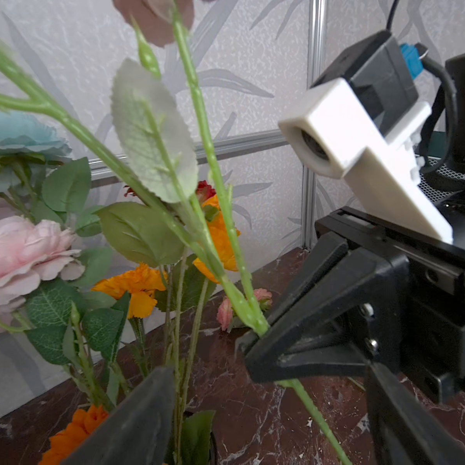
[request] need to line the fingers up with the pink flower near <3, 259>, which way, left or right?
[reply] My answer: left.
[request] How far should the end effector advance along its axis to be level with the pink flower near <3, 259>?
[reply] 3 in more.
